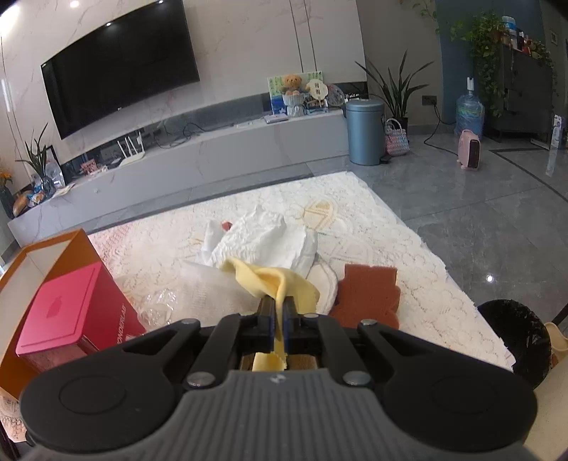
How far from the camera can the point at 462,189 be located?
116.4 cm

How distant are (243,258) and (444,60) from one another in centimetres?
238.6

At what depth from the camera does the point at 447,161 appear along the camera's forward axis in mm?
1454

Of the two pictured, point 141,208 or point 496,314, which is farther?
point 141,208

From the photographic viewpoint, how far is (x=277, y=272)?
0.453 feet

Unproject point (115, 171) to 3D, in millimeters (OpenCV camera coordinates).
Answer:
(-1108, -452, 1499)

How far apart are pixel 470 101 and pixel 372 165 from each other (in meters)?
1.223

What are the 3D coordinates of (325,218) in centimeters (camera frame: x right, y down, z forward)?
(7.7, -3.3, 44.2)

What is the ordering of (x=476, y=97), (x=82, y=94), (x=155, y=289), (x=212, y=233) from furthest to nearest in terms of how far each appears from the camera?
(x=476, y=97), (x=82, y=94), (x=155, y=289), (x=212, y=233)

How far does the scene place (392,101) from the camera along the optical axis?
1.554 meters

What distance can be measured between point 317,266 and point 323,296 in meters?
0.053

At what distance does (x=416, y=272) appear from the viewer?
0.314 meters

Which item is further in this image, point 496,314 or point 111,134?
point 111,134

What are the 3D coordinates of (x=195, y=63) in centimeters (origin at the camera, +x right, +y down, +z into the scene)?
(-52.8, -109.8, 133.0)

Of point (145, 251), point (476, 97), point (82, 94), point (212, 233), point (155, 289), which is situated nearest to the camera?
point (212, 233)

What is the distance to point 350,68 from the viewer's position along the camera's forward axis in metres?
1.554

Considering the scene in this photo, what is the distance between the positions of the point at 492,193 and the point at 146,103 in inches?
87.95

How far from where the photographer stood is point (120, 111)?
4.836 feet

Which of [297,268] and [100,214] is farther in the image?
[100,214]

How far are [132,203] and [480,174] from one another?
7.627 feet

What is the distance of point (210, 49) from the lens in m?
1.364

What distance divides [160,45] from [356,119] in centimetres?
131.6

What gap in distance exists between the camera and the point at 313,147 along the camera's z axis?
163.8cm
